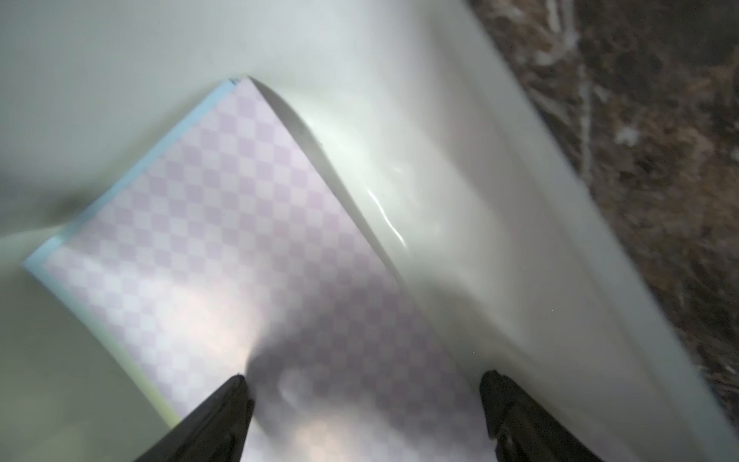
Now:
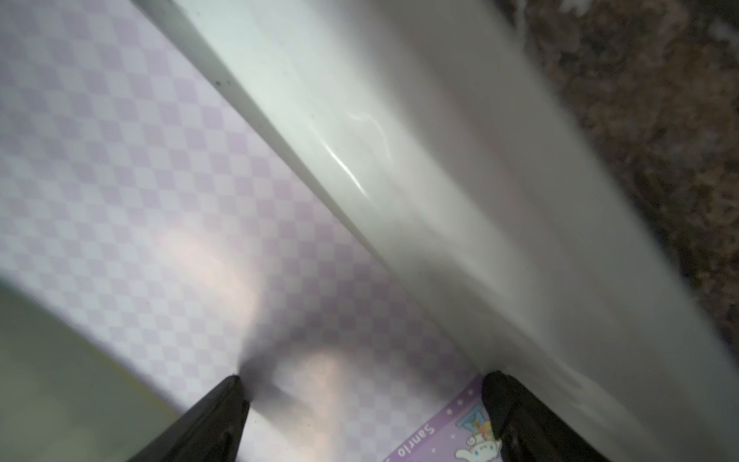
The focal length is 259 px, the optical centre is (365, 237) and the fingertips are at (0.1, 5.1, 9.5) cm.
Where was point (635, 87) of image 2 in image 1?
[681, 196]
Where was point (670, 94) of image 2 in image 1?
[710, 201]
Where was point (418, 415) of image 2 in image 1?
out of view
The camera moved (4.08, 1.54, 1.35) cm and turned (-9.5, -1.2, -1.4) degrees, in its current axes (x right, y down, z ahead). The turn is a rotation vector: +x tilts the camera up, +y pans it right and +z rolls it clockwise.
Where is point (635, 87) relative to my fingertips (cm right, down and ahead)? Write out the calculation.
Same point in image 1: (681, 196)
Lens distortion: small
Corrected for the turn = (681, 196) rotated by (9.5, 1.2, 1.4) degrees = (709, 157)
Shift in x = 709 - 635 = 74 px
Pixels from centre = 709 - 365 = 344 px
Depth = (focal length * move right - pixels from centre * move ahead) / shift = (259 * 4.08 - 344 * 1.35) / 74 = (1056.72 - 464.4) / 74 = 592.32 / 74 = 8.0 cm
Right of the camera: about 8.3 cm
Down from the camera: about -4.4 cm
Offset = (right, down, depth) - fingertips = (8.3, -4.4, 8.0) - (0.1, 5.1, 9.5) = (8.2, -9.5, -1.5) cm
Between the fingers? no
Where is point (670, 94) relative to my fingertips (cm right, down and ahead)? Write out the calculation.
Same point in image 1: (710, 201)
Lens distortion: small
Corrected for the turn = (710, 201) rotated by (9.5, 1.2, 1.4) degrees = (740, 163)
Shift in x = 740 - 670 = 70 px
Pixels from centre = 740 - 365 = 375 px
Depth = (focal length * move right - pixels from centre * move ahead) / shift = (259 * 4.08 - 375 * 1.35) / 70 = (1056.72 - 506.25) / 70 = 550.47 / 70 = 7.9 cm
Right of the camera: about 9.3 cm
Down from the camera: about -4.1 cm
Offset = (right, down, depth) - fingertips = (9.3, -4.1, 7.9) - (0.1, 5.1, 9.5) = (9.2, -9.2, -1.6) cm
Between the fingers? no
